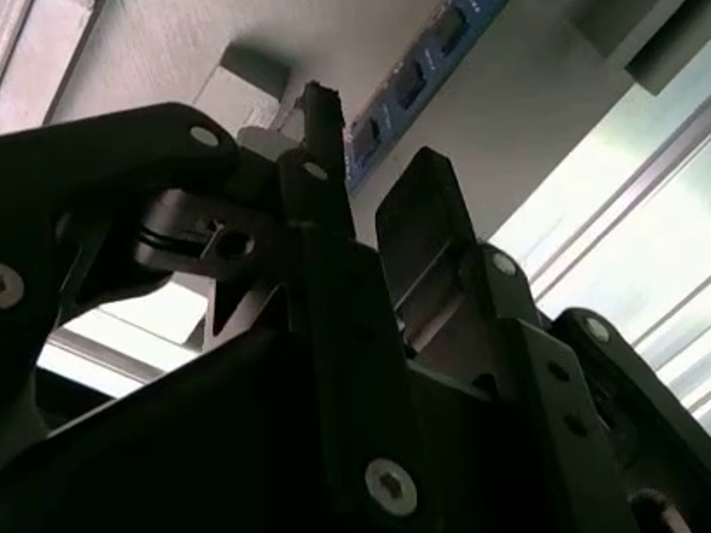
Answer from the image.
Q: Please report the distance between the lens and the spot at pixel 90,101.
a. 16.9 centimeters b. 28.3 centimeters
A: a. 16.9 centimeters
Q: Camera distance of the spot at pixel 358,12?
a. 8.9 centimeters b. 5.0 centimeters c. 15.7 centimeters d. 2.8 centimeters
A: c. 15.7 centimeters
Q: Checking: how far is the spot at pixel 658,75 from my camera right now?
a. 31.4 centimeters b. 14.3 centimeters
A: b. 14.3 centimeters
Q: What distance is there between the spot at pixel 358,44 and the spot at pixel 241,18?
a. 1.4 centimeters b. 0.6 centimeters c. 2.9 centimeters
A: c. 2.9 centimeters
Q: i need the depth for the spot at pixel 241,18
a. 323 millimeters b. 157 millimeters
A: b. 157 millimeters
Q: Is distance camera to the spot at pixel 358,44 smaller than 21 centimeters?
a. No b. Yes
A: b. Yes
